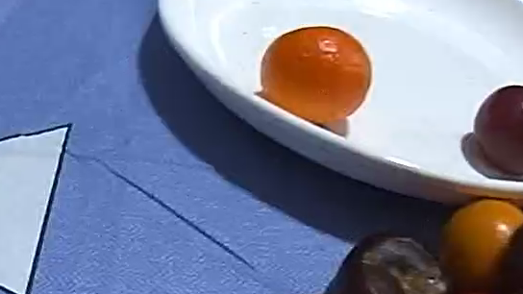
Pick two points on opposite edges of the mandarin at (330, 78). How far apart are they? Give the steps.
True size ≈ 4.5 cm
Opposite edges: (265, 49), (367, 95)
Size in pixels = √((367 - 265)² + (95 - 49)²) = 112 px
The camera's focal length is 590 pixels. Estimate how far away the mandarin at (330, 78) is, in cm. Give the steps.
Depth = focal length × true size / size in pixels = 590 × 4.5 / 112 = 23.7 cm
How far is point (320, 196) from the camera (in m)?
0.235
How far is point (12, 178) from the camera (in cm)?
22.6
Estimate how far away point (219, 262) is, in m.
0.208
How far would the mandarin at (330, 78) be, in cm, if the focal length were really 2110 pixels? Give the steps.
Depth = focal length × true size / size in pixels = 2110 × 4.5 / 112 = 84.8 cm
